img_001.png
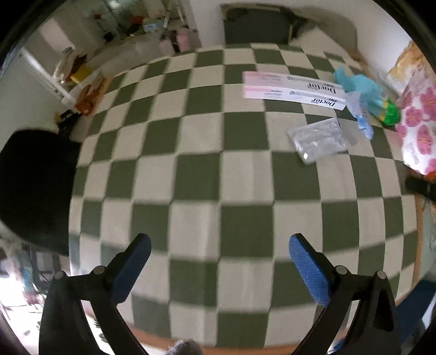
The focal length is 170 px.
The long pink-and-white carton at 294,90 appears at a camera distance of 25 cm.
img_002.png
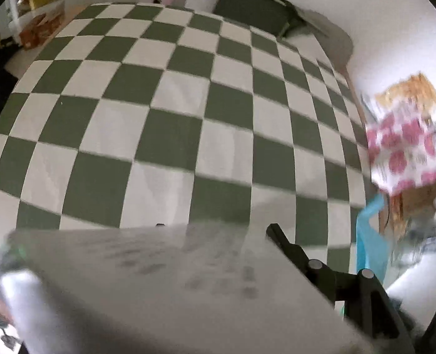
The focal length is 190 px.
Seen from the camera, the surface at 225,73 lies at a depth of 31 cm.
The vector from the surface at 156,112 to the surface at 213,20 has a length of 34 cm.
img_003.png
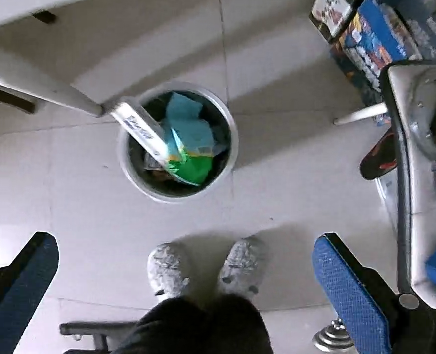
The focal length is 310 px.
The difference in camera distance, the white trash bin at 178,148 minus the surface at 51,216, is -31 cm.
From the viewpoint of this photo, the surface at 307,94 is 87 cm away.
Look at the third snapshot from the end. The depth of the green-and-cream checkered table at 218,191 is 24 cm.
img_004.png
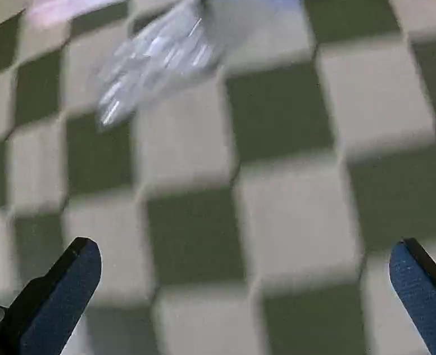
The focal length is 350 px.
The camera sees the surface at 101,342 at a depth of 26 cm.
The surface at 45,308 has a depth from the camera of 8 cm.
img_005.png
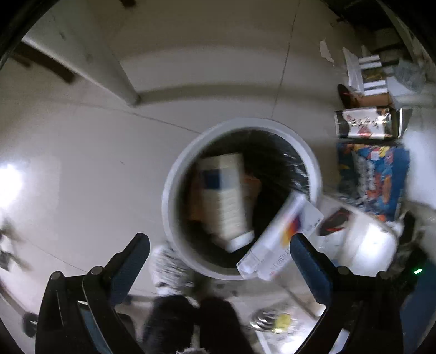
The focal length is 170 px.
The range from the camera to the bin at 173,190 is 22 cm.
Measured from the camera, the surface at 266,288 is 61 cm away.
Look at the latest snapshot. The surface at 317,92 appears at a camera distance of 54 cm.
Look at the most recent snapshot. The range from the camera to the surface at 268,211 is 36 cm.
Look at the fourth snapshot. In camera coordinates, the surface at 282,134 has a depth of 24 cm.
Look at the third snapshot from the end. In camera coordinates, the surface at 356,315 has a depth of 9 cm.
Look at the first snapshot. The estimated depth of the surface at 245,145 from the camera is 26 cm.
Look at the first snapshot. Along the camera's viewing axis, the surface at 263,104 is 28 cm out.
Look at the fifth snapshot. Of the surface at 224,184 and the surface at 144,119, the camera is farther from the surface at 144,119.
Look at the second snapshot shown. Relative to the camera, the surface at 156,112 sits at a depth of 25 cm.
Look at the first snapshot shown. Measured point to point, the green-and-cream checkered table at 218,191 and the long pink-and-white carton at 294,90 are 24 cm apart.
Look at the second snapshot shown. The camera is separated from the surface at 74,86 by 21 cm.
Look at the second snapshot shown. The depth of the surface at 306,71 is 42 cm.
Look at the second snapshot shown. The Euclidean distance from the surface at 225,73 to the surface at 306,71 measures 28 cm.
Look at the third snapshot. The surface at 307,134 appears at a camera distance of 87 cm.
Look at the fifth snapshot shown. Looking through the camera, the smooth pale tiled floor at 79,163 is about 40 cm away.
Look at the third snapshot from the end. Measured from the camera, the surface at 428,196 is 43 cm away.
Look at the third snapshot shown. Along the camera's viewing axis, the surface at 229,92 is 88 cm out.
